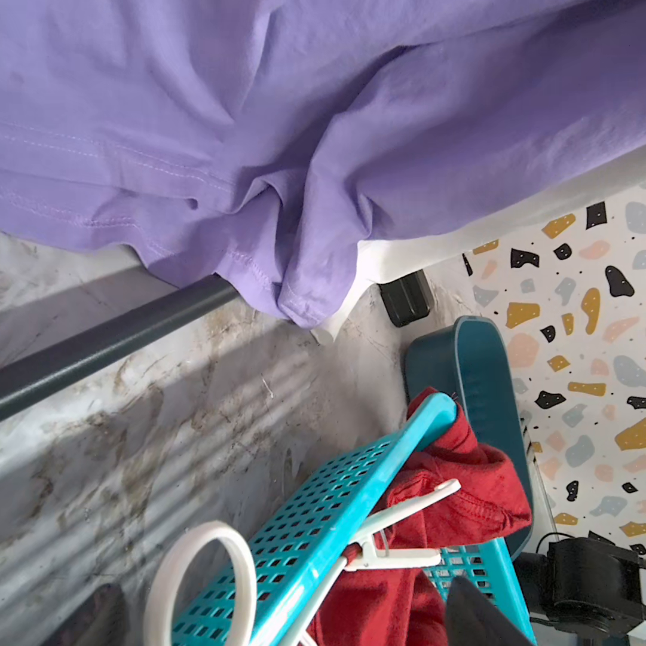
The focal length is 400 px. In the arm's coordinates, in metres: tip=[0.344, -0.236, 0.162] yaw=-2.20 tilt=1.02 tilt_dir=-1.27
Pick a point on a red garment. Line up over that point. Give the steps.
Red garment: at (375, 628)
Spot straight below the gripper: (77, 551)
Error right in the image ≈ 0.135 m
Error up in the image ≈ -0.043 m
Image right, in the arm's axes = (cos(yaw), sin(yaw)) = (cos(-2.20), sin(-2.20)) = (-0.589, -0.808)
Image up, in the arm's axes = (-sin(yaw), cos(yaw)) = (0.808, -0.589)
Move = error right · image right + error up · image up = 0.135 · (-0.589, -0.808) + (-0.043) · (0.808, -0.589) = (-0.114, -0.084) m
Goal = tip + move = (0.344, -0.236) + (-0.114, -0.084) = (0.230, -0.320) m
Length of the move = √((-0.114)² + (-0.084)²) = 0.142 m
Lined up before moving (within 0.02 m)? 0.142 ≥ 0.02, so no
